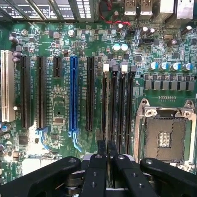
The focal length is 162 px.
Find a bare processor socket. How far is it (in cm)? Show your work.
Pixel: (164, 137)
Opposite edges: (135, 132), (194, 135)
Span in the image = √((194 - 135)² + (135 - 132)²) = 59 px
Real span ≈ 7.6 cm
Depth = focal length · real span / span in the image = 162 · 7.6 / 59 = 20.9 cm
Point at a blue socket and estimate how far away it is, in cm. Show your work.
Pixel: (73, 94)
Opposite edges: (73, 131), (74, 56)
Span in the image = √((74 - 73)² + (131 - 56)²) = 75 px
Real span ≈ 9.0 cm
Depth = focal length · real span / span in the image = 162 · 9.0 / 75 = 19.4 cm
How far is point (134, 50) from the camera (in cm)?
19.6
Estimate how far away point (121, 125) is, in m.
0.20
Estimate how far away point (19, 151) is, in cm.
21.1
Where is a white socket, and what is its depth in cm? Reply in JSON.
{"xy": [7, 86], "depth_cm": 18.9}
